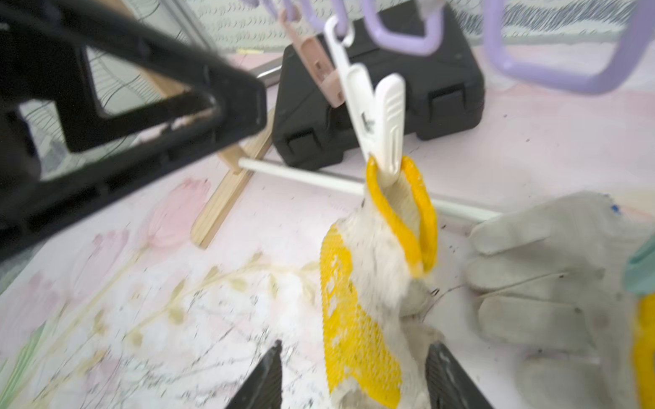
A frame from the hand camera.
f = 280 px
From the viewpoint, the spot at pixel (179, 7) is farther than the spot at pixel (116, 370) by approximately 294 mm.
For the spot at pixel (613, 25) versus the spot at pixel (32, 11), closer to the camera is the spot at pixel (32, 11).
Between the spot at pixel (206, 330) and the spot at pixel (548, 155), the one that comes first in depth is the spot at pixel (548, 155).
